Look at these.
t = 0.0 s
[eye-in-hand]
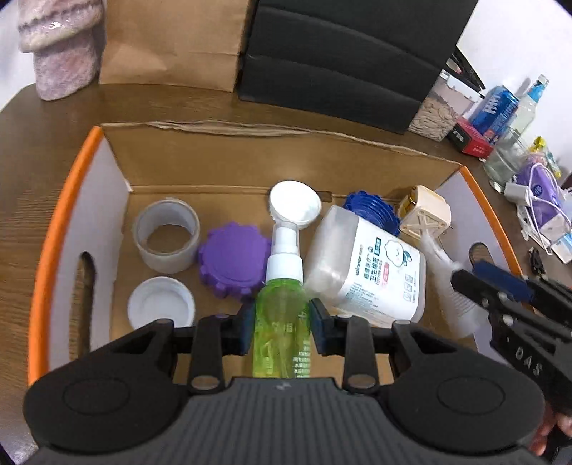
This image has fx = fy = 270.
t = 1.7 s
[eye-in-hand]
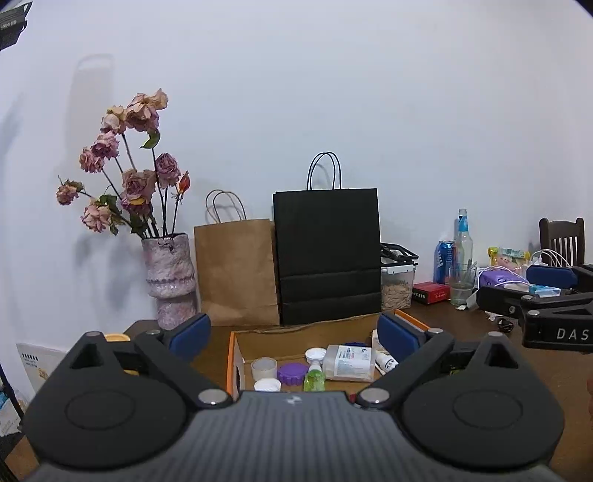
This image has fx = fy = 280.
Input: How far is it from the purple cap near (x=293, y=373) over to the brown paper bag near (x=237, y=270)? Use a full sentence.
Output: Going straight from the purple cap near (x=293, y=373) to the brown paper bag near (x=237, y=270) covers 33.5cm.
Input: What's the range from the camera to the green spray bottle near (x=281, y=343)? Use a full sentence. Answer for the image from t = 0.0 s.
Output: Looking through the camera, the green spray bottle near (x=281, y=343) is about 13.0cm away.
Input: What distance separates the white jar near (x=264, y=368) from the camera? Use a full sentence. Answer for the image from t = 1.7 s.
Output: The white jar near (x=264, y=368) lies at roughly 42.9cm from the camera.
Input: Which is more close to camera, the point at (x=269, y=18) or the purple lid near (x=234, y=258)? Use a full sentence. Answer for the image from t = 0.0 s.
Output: Weighing the point at (x=269, y=18) against the purple lid near (x=234, y=258) for camera distance, the nearer is the purple lid near (x=234, y=258).
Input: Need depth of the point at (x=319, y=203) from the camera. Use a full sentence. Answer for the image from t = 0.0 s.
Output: By my estimate, the point at (x=319, y=203) is 21.2cm from the camera.
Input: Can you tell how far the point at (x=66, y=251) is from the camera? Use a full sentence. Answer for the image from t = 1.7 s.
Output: The depth at the point at (x=66, y=251) is 68.7cm.
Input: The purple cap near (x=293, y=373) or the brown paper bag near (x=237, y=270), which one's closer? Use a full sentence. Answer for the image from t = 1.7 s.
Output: Of the brown paper bag near (x=237, y=270) and the purple cap near (x=293, y=373), nearest the camera position is the purple cap.
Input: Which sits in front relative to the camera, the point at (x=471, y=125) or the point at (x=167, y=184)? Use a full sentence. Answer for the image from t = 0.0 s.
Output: Between the point at (x=471, y=125) and the point at (x=167, y=184), the one closer to the camera is the point at (x=167, y=184).
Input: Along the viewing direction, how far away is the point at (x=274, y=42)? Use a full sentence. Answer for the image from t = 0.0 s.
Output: By my estimate, the point at (x=274, y=42) is 24.5cm from the camera.
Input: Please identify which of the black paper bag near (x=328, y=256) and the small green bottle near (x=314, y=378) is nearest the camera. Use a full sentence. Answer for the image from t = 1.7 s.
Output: Depth-wise, of the black paper bag near (x=328, y=256) and the small green bottle near (x=314, y=378), the nearer is the small green bottle.
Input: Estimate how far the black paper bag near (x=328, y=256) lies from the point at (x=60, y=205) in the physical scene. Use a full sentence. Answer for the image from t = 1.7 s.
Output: The straight-line distance between the point at (x=60, y=205) and the black paper bag near (x=328, y=256) is 87.9cm.
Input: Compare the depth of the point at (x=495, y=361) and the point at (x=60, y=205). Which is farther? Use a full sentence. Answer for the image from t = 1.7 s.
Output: Of the pair the point at (x=495, y=361) and the point at (x=60, y=205), the one farther out is the point at (x=60, y=205).
